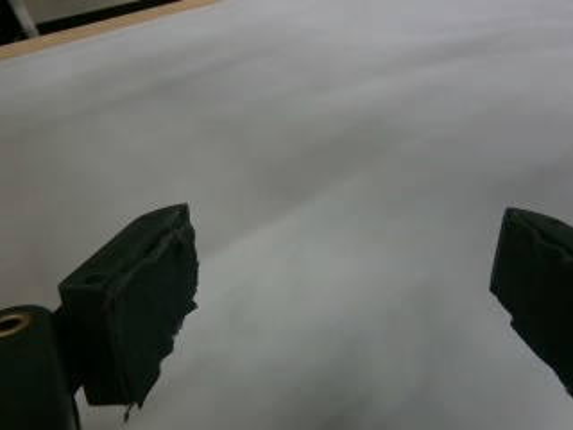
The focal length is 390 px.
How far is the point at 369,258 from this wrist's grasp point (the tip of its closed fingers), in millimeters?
89

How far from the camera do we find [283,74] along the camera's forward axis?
33.3 cm

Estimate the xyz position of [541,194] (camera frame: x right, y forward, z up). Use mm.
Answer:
(151, 220, 12)

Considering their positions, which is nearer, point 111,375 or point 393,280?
point 111,375

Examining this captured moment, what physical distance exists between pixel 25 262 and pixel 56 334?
0.570ft

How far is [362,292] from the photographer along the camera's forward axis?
0.18m

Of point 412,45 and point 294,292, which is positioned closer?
point 294,292

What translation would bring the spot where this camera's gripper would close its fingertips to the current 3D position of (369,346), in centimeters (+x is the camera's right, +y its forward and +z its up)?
(2.0, 5.2, -4.9)

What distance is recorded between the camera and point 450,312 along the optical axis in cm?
17.3

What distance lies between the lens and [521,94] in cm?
29.5

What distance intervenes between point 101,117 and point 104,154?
5.0 centimetres

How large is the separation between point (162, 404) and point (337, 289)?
0.09 m

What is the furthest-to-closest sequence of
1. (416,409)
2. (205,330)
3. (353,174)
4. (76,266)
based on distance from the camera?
(353,174) > (76,266) > (205,330) > (416,409)

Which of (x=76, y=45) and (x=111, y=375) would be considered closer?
(x=111, y=375)

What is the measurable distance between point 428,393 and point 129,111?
0.909ft

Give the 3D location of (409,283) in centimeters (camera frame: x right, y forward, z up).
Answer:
(5.9, 18.5, -3.3)

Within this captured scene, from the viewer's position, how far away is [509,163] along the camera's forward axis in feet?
0.79

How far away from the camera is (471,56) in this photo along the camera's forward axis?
342mm

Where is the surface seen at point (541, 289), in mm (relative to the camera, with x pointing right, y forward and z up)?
(52, 76, -15)

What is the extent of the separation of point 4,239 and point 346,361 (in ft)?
0.64

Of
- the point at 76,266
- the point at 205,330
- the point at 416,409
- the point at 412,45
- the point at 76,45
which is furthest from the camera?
the point at 76,45

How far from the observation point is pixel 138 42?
392mm

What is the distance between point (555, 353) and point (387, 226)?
0.14 metres

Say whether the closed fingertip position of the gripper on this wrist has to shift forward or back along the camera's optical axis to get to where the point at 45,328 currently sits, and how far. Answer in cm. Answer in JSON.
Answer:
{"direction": "back", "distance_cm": 4.9}

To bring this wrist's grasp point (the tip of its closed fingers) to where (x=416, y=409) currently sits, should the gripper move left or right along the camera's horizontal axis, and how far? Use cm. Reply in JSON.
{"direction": "right", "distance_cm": 3.4}

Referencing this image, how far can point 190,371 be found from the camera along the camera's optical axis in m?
0.16

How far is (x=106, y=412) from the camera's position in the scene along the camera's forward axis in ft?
0.49
